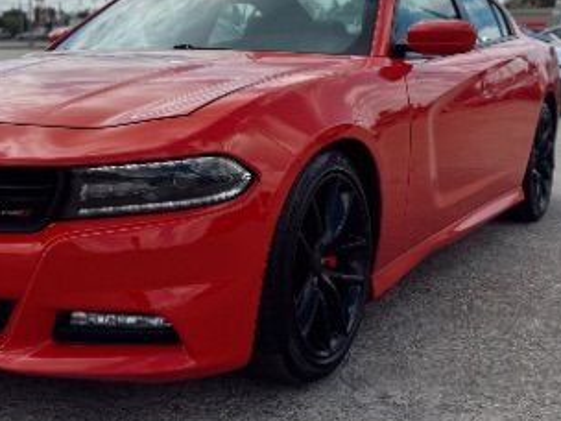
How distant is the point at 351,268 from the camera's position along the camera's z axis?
2916mm

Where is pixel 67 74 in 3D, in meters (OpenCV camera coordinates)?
(-0.71, -0.45, 2.85)

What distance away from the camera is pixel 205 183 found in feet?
7.40

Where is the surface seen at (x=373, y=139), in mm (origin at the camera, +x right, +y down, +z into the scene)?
(303, -236, 2932)

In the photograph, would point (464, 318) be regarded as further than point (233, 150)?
Yes

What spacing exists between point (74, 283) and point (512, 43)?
3.44 m

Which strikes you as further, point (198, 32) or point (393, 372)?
point (198, 32)

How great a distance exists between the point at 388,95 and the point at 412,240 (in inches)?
24.9

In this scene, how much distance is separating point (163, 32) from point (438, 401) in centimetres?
187

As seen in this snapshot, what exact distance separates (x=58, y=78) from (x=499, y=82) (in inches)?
90.6

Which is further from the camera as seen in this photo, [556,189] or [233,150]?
[556,189]

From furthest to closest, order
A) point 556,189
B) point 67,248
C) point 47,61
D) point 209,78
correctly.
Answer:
point 556,189 > point 47,61 > point 209,78 > point 67,248

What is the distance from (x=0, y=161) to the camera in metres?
2.17

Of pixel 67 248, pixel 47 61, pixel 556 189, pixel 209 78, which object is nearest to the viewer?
pixel 67 248

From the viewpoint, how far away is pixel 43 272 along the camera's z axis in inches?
84.7

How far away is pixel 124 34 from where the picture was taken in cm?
374

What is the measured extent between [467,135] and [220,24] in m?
1.16

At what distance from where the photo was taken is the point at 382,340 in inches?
126

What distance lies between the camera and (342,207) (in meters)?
2.85

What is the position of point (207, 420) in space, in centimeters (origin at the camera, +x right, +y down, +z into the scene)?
(-21, 58, 249)

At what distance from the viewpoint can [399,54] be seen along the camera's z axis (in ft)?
11.0

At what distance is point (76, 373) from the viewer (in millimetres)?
2194

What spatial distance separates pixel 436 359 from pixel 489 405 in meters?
0.36
